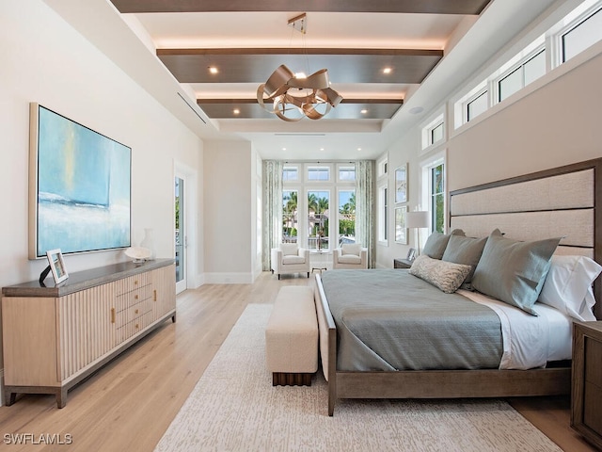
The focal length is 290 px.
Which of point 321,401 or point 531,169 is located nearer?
point 321,401

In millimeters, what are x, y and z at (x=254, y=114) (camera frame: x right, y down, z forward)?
(-752, -1800, 4680)

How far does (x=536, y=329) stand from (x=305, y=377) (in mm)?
1597

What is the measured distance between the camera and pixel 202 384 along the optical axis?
223cm

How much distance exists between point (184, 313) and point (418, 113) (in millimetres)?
4626

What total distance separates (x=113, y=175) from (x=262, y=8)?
7.24 ft

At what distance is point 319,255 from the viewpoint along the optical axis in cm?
789

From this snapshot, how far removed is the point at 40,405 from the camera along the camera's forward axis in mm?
1979

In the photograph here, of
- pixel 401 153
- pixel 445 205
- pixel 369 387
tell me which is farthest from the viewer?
pixel 401 153

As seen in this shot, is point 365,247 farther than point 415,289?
Yes

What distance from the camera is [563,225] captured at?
2.19 m

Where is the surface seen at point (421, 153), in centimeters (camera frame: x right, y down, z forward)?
(200, -119, 479)

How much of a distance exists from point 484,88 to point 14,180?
179 inches

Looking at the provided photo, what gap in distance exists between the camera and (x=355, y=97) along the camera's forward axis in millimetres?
4488

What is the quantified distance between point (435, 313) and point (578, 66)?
2093mm

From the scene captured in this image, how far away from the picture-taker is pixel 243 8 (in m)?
2.36

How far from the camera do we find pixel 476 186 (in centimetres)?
330

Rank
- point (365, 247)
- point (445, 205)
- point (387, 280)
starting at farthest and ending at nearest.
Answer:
point (365, 247) > point (445, 205) > point (387, 280)

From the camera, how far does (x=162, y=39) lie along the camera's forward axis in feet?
10.0

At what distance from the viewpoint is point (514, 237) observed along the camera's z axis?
2.67m

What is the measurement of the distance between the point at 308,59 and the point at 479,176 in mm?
2328

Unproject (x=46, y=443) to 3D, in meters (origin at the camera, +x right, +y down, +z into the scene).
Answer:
(-1.44, 1.23, 1.64)

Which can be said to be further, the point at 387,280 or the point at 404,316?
the point at 387,280
